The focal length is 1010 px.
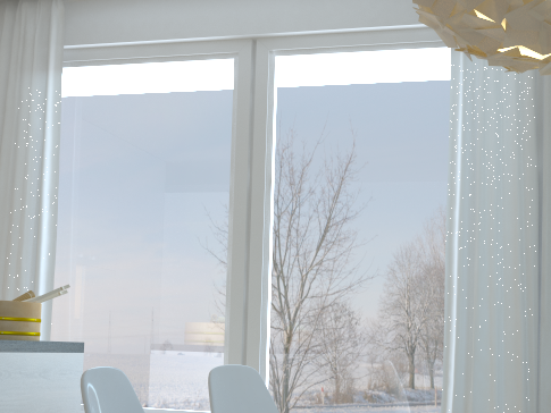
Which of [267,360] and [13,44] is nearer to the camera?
[267,360]

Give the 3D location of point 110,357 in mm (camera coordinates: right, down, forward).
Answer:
(-818, 753, 4947)

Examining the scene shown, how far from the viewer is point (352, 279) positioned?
4.71 m

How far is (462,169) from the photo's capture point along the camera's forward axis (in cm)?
448

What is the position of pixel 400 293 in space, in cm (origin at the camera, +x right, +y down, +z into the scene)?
(57, 40, 464)

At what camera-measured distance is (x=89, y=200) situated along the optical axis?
16.7 feet

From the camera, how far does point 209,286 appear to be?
488 cm

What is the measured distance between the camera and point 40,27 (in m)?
5.14

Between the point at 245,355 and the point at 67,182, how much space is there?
1.30 m

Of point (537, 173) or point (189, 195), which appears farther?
point (189, 195)

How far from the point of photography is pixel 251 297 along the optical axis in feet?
15.7

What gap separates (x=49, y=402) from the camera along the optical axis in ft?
11.5

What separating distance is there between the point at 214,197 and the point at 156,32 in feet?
2.93

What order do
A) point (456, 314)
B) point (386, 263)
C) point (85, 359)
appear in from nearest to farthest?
point (456, 314), point (386, 263), point (85, 359)

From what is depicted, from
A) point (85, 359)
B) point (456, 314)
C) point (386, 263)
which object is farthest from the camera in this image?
point (85, 359)

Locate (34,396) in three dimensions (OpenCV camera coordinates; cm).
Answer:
(-83, 65, 340)

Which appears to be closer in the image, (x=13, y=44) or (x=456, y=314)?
(x=456, y=314)

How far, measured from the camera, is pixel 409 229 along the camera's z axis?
468cm

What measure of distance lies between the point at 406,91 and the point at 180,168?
1.17m

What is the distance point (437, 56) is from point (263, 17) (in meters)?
0.86

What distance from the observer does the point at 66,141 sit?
518cm

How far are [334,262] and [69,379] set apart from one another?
1534mm

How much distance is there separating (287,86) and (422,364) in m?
1.47
